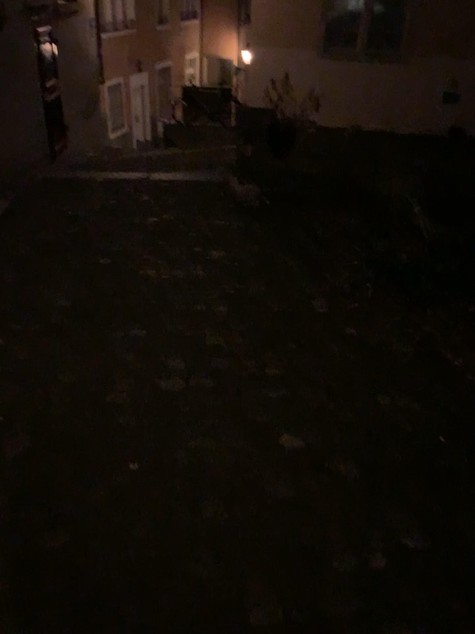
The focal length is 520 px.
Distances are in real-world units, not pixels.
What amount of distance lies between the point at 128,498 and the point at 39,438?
1.44 ft

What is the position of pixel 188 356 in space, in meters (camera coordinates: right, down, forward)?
(-0.22, 0.21, 2.39)

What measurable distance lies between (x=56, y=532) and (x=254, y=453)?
687 millimetres

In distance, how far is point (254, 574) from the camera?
1406 mm

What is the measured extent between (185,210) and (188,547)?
137 inches

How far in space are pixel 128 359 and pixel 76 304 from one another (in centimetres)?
64

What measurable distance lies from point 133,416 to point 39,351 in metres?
0.65

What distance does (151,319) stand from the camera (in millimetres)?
2697

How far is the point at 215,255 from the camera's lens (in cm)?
359

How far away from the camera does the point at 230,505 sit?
1619mm

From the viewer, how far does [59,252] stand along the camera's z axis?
138 inches

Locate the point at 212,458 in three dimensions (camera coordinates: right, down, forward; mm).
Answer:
(-82, 510, 1807)

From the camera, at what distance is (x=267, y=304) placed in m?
2.94

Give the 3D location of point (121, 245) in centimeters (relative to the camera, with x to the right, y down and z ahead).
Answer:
(-81, -46, 369)

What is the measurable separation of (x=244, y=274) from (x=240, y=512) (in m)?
1.91

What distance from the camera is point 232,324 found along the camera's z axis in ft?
8.87

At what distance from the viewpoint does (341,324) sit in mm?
2779

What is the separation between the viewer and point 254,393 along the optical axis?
7.10ft
